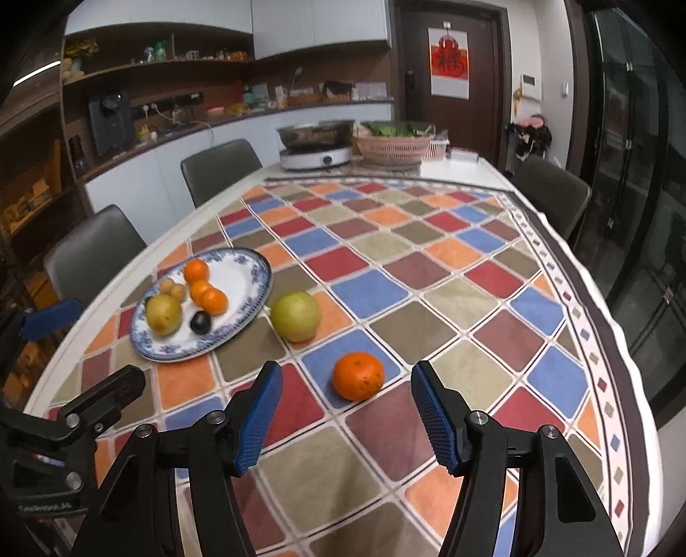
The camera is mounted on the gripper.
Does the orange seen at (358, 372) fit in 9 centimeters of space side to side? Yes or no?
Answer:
Yes
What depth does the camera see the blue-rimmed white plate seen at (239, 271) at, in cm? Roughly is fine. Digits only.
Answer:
35
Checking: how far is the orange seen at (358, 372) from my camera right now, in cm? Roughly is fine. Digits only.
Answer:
19
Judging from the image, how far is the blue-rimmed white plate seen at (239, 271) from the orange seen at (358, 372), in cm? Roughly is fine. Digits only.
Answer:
24
